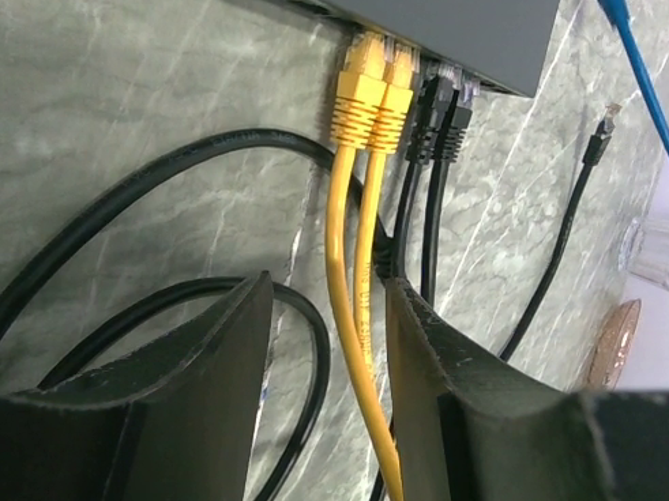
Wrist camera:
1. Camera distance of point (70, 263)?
12.5 centimeters.
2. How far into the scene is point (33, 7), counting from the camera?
10.3 centimeters.
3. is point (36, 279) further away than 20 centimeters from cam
No.
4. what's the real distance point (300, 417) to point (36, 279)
12.4 centimeters.
